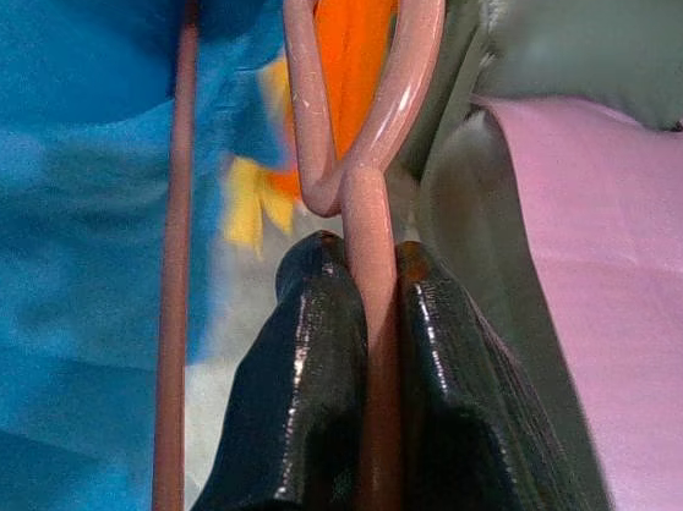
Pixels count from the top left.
Which is the closer of the two, pixel (x=569, y=292) or pixel (x=520, y=384)?
pixel (x=520, y=384)

Find the real distance, not the image one, between pixel (x=455, y=120) and pixel (x=682, y=138). [centimetres]
Somewhere around 34.4 cm.

Distance from camera: which is greater, pixel (x=622, y=379) or pixel (x=682, y=138)?
Pixel (x=682, y=138) is further.

